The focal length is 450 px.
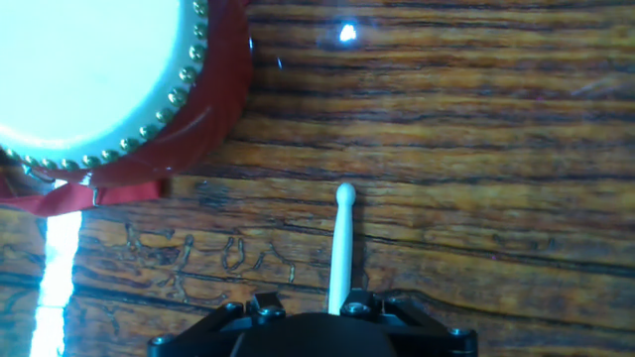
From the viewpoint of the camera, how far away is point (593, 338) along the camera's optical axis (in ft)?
1.050

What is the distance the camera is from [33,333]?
370 millimetres

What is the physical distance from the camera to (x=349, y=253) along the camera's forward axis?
33.7 cm

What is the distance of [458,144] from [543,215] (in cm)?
7.9

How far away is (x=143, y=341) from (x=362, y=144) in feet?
0.769

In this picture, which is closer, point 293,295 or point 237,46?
point 237,46

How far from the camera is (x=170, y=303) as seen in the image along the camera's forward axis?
35.8cm

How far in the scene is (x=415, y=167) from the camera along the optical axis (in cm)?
34.2

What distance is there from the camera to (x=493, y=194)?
334 mm

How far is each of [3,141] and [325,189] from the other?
0.211 meters

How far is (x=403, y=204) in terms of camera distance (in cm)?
34.2

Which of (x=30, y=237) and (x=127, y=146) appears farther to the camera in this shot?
(x=30, y=237)

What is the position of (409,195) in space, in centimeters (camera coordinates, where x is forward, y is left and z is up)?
(34.2, -6.8, -1.6)

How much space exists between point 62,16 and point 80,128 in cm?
6.5

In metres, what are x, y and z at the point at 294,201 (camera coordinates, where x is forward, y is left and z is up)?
(0.352, 0.021, -0.022)

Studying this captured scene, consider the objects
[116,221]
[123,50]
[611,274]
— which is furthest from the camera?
[116,221]

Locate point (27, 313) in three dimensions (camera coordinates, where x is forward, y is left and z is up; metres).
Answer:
(0.371, 0.243, -0.115)

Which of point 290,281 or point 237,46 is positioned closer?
point 237,46

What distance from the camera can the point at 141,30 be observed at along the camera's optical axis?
0.819 feet

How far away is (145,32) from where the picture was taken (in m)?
0.249

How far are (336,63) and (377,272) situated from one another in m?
0.165

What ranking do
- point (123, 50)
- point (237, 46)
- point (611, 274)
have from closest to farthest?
point (123, 50) → point (237, 46) → point (611, 274)

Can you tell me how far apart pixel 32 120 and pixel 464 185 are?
0.941 feet
